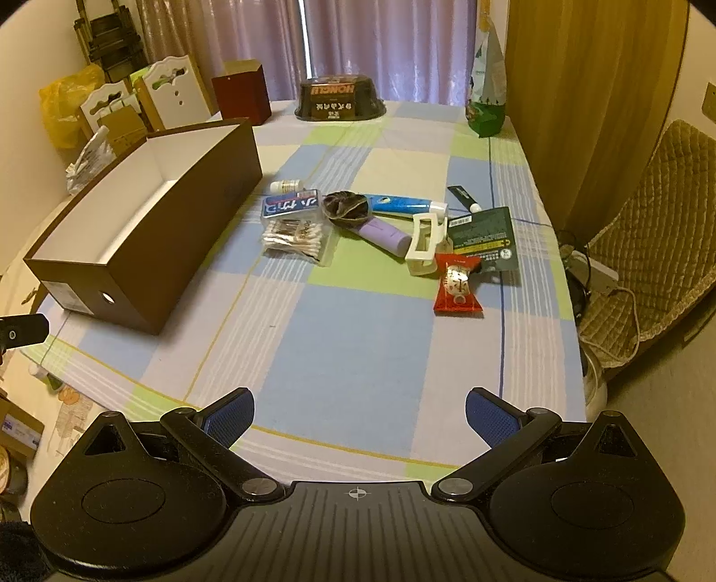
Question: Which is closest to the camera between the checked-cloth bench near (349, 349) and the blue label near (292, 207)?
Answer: checked-cloth bench

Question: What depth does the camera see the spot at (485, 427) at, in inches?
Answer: 4.4

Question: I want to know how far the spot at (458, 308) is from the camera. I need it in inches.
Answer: 13.4

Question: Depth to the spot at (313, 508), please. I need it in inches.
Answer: 2.0

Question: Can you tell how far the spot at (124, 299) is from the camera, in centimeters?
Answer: 29.4

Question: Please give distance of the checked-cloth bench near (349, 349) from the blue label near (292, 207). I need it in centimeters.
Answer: 21.8

